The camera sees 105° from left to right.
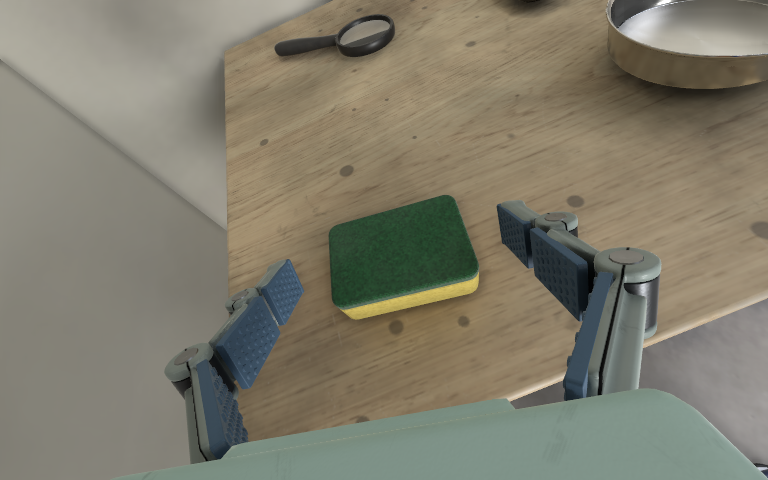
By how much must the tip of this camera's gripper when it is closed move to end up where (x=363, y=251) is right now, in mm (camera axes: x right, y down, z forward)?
(-20, -1, 31)

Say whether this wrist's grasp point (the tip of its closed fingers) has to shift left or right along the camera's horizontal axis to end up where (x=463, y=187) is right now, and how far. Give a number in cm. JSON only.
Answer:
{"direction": "right", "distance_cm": 6.1}

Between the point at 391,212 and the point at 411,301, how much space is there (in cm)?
6.4

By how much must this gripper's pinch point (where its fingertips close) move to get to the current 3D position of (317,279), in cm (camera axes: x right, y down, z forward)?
(-5.9, 2.3, 6.7)

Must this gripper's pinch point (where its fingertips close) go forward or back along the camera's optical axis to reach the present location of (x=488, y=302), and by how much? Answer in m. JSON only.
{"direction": "forward", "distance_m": 0.024}

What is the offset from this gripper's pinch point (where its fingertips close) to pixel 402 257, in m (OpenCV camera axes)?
(0.006, 0.002, 0.021)

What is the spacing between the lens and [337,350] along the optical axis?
0.668ft

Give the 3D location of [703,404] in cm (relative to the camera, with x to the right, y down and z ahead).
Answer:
(86.4, 44.5, 79.7)

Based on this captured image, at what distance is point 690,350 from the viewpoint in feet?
2.824

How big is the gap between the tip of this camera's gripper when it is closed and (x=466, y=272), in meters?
0.045

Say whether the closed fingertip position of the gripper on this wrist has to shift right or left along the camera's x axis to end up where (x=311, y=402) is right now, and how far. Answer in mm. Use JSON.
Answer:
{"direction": "left", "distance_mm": 53}

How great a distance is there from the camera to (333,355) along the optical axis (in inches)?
7.97

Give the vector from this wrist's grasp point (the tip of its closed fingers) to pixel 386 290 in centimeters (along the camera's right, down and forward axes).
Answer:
(-0.4, 2.2, 1.2)

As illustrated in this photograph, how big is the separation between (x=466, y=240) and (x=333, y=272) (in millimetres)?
89

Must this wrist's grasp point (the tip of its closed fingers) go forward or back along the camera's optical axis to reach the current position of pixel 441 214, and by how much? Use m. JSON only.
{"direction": "forward", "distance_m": 0.030}

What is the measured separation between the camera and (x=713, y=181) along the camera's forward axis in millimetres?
197

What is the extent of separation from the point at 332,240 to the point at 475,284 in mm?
102

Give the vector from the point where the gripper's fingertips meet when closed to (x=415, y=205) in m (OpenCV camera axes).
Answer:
(0.017, -0.033, 0.039)

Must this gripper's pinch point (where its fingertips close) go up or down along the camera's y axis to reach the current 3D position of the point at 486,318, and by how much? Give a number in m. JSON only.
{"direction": "down", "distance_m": 0.042}

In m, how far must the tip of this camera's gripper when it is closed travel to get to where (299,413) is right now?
0.120
